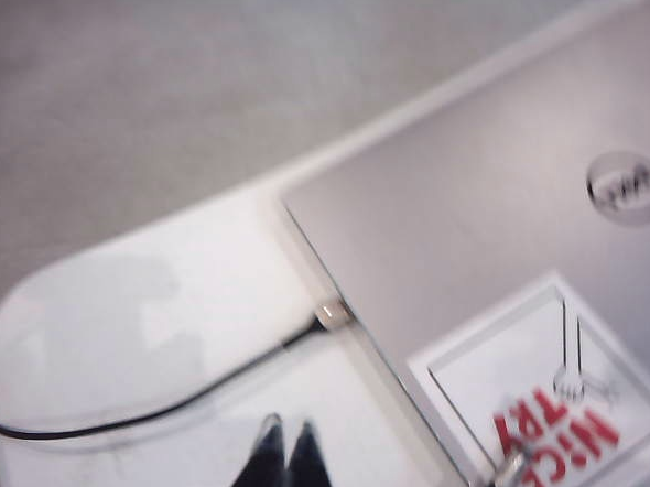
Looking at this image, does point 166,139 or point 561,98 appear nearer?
point 561,98

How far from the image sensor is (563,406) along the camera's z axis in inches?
8.92

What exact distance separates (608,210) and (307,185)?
16.9cm

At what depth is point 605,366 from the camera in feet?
0.760

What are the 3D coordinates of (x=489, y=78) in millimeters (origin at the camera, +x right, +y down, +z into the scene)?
(107, -107, 324)

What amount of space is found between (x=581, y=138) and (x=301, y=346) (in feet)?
0.667

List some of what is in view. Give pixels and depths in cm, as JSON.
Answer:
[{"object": "small connector", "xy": [329, 314], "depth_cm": 27.3}]

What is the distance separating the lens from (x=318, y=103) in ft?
4.182

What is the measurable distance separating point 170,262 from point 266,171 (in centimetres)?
90.3

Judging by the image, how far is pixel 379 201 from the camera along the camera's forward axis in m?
0.293

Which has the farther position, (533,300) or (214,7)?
(214,7)

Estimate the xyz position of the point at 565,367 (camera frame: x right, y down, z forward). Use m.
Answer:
(0.113, 0.058, 0.234)

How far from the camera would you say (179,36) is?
4.839ft

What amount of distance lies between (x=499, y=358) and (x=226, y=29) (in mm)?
1442

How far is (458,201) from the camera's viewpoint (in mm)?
285

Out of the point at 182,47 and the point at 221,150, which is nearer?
the point at 221,150

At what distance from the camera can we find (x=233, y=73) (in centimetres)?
137.3

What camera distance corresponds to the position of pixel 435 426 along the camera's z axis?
9.11 inches
